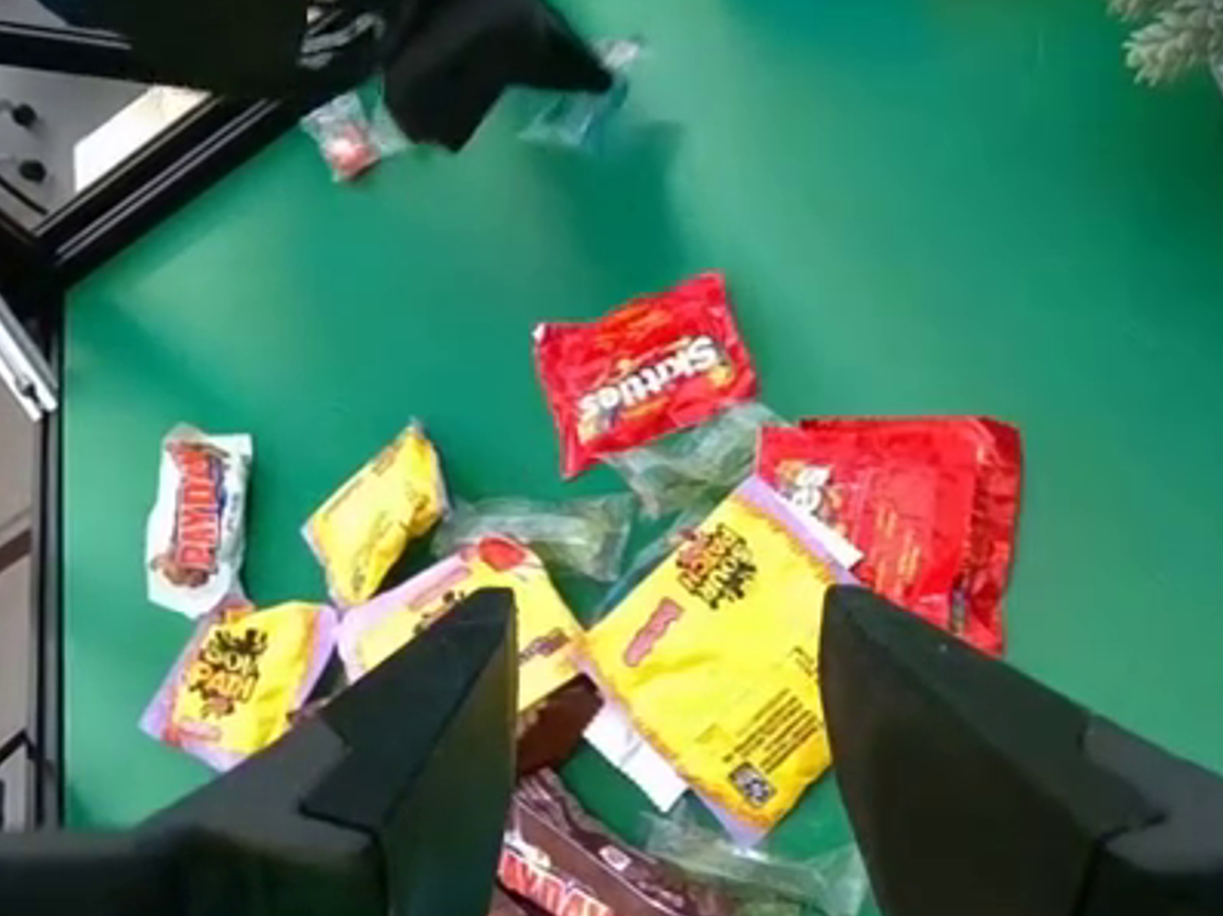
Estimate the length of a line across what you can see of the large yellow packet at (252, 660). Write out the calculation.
True size ≈ 6.6 cm
Opposite edges: (198, 753), (287, 603)
Size in pixels = √((287 - 198)² + (753 - 603)²) = 174 px
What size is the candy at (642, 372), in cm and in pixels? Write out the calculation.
True size ≈ 8.0 cm
Opposite edges: (550, 401), (741, 342)
Size in pixels = √((741 - 550)² + (401 - 342)²) = 200 px
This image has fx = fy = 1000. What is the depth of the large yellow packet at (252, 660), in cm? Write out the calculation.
Distance from the camera = focal length × true size / size in pixels = 1000 × 6.6 / 174 = 37.9 cm
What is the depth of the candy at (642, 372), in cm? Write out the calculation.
Distance from the camera = focal length × true size / size in pixels = 1000 × 8.0 / 200 = 40.0 cm
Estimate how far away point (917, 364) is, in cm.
34.9
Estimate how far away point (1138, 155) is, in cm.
35.2
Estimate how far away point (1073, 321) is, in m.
0.332
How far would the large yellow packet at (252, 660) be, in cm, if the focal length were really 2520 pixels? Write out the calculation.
Distance from the camera = focal length × true size / size in pixels = 2520 × 6.6 / 174 = 95.6 cm
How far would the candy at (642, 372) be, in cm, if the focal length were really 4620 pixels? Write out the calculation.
Distance from the camera = focal length × true size / size in pixels = 4620 × 8.0 / 200 = 184.8 cm
